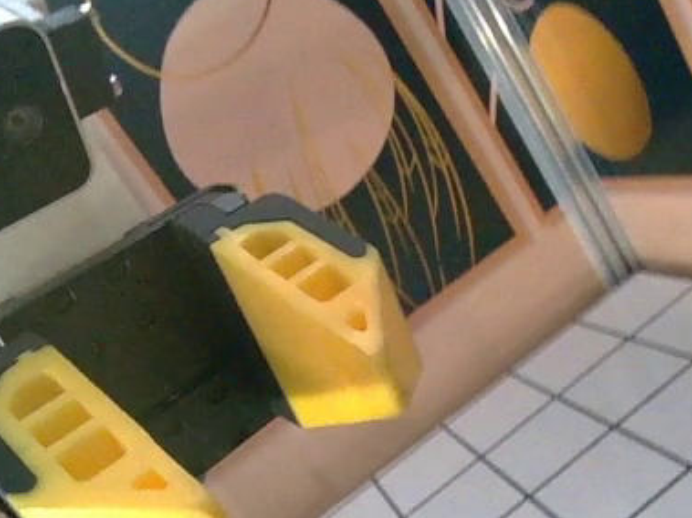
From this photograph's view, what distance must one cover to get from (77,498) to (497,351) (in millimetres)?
806

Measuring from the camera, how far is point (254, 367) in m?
0.199

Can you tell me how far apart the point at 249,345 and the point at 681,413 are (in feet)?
1.710

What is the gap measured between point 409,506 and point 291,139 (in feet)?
1.353

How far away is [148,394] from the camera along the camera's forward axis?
19.2cm

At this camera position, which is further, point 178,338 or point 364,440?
point 364,440

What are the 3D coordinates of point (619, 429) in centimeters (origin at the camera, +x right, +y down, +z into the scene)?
(24.4, 15.2, 62.6)

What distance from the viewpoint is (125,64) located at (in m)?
0.759

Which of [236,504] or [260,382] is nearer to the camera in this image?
[260,382]

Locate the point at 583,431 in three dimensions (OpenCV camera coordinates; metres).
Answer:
(0.220, 0.160, 0.652)

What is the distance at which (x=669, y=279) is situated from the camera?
2.617 ft

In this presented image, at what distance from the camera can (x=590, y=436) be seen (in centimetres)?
64.2

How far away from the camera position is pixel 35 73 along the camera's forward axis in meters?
0.164

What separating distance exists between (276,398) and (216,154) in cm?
62.1

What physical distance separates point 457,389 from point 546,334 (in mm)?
136

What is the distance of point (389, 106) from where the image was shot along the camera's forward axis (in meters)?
0.833

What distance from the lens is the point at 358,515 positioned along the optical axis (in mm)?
750

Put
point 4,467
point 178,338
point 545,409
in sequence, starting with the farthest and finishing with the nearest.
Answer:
point 545,409, point 178,338, point 4,467

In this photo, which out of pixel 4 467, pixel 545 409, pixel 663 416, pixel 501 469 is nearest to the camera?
pixel 4 467

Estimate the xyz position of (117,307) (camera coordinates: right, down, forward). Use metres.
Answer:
(-0.058, 0.013, 0.184)

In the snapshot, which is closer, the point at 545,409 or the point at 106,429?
the point at 106,429

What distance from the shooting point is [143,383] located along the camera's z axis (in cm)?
19.1

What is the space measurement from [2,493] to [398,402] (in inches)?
3.03
